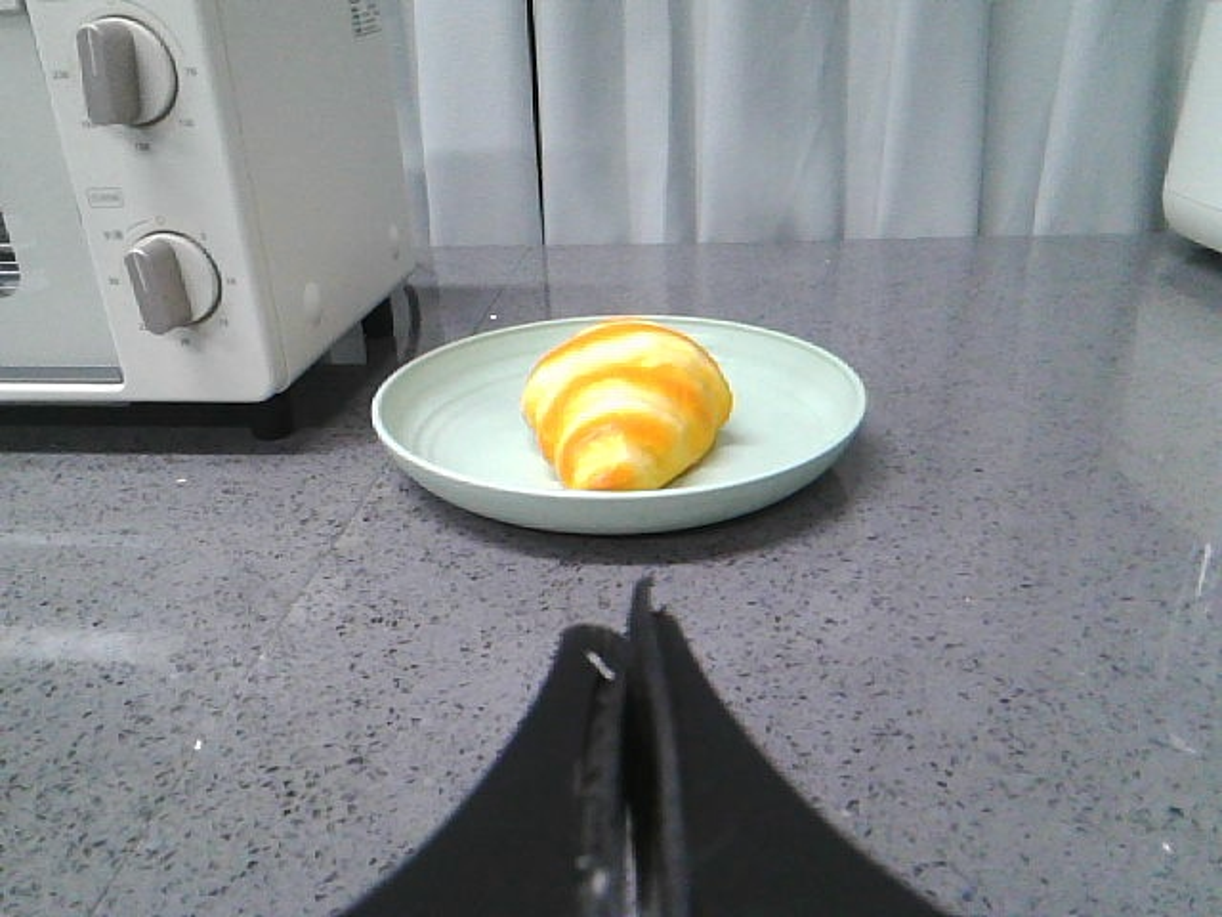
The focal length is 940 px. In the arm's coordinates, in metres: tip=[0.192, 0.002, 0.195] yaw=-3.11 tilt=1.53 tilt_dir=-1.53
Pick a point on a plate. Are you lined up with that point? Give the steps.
Plate: at (802, 411)
Where the gripper would land if lowered straight down: below the image
Offset right in the image ≈ 0.074 m
Offset up in the image ≈ 0.282 m
Image right, in the arm's axes = (cos(yaw), sin(yaw)) = (cos(-3.11), sin(-3.11)) = (-1.000, -0.032)
Image up, in the arm's axes = (-sin(yaw), cos(yaw)) = (0.032, -1.000)
Move = offset right * image right + offset up * image up = 0.074 * (-1.000, -0.032) + 0.282 * (0.032, -1.000) = (-0.065, -0.284) m
New position = tip + move = (0.192, 0.002) + (-0.065, -0.284) = (0.127, -0.282) m
Distance to move = sqrt((-0.065)^2 + (-0.284)^2) = 0.291 m
Lined up (within 0.02 m)? 0.291 >= 0.02, so no
